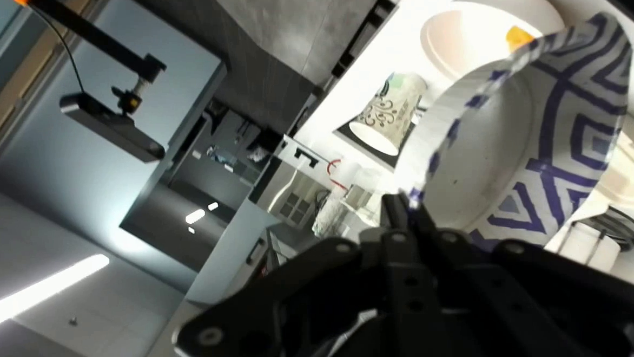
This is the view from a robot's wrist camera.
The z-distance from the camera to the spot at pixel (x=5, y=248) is 290.5 cm.
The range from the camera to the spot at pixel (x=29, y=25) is 314.2 cm.
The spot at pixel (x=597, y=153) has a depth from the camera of 19.2 cm.
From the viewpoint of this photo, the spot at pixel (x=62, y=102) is 51.9 cm away.
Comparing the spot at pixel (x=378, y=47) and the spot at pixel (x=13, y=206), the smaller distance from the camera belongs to the spot at pixel (x=378, y=47).
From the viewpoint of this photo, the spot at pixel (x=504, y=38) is 41.2 cm away.
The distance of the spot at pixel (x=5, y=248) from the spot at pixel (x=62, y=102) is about 310.9 cm.
